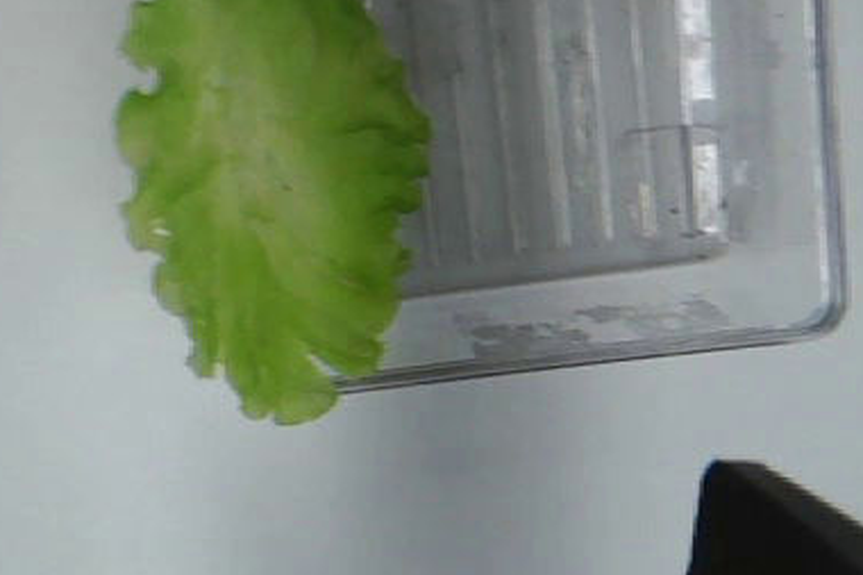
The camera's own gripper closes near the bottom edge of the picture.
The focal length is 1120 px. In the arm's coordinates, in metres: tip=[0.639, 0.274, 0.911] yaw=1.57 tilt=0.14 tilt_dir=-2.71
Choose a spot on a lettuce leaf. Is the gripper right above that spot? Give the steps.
Lettuce leaf: pixel (275, 189)
Where the gripper would land: (312, 237)
Error right in the picture: about -0.009 m
Error up in the picture: about 0.012 m
Picture right, in the arm's axes = (cos(yaw), sin(yaw)) = (cos(1.57), sin(1.57)) = (0.001, 1.000)
Picture up, in the arm's axes = (-sin(yaw), cos(yaw)) = (-1.000, 0.001)
Move = error right * picture right + error up * picture up = -0.009 * (0.001, 1.000) + 0.012 * (-1.000, 0.001) = (-0.012, -0.009) m
Goal = tip + move = (0.639, 0.274) + (-0.012, -0.009) = (0.627, 0.265) m
Length of the move = sqrt((-0.012)^2 + (-0.009)^2) = 0.015 m
Lined up (within 0.02 m)? 0.015 < 0.02, so yes
